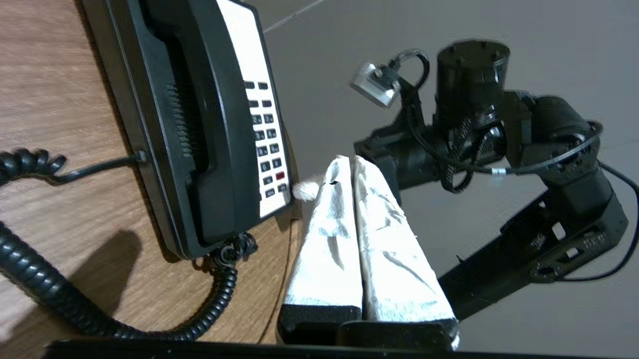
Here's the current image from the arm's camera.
**Is the surface at (156, 84) more distant from the camera than 0.4 m? Reply YES or NO.**
NO.

**the surface at (454, 162) further than 0.6 m from cam
Reply YES or NO.**
NO.

**Which of these is closer to the viewer: the surface at (111, 280) or the surface at (24, 229)?**
The surface at (24, 229).

